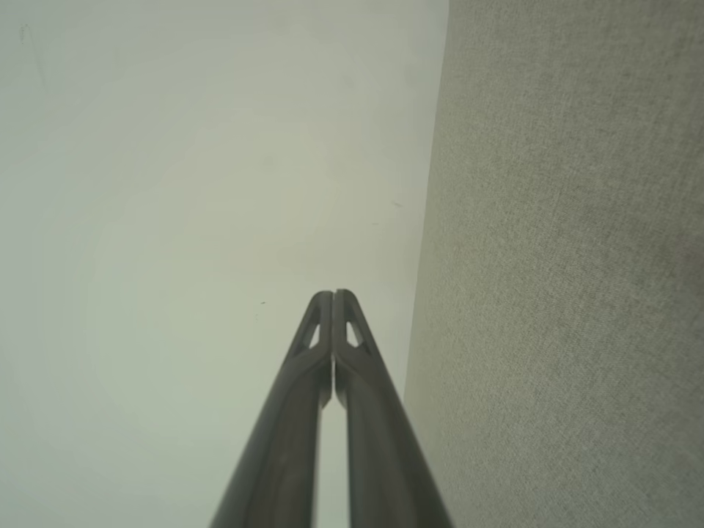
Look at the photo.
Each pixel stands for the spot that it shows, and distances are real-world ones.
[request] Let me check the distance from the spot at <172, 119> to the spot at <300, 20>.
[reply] 0.213 m
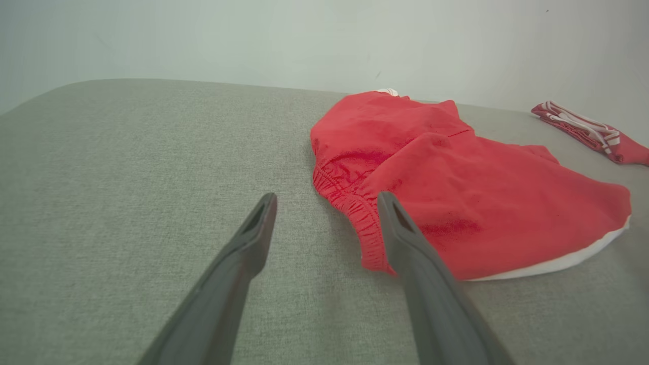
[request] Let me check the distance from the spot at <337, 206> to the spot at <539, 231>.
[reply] 0.172 m
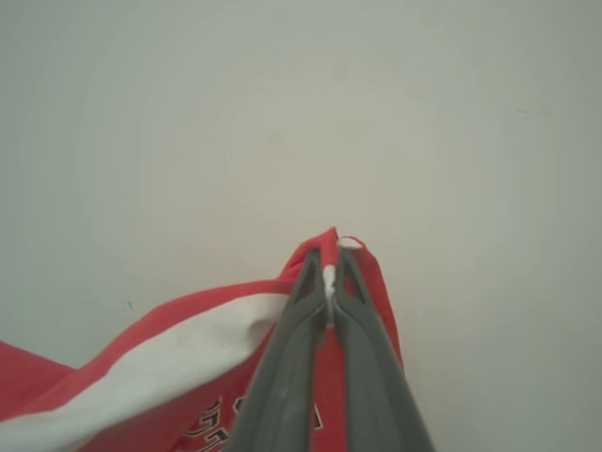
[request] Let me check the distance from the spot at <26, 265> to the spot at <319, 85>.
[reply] 0.499 m
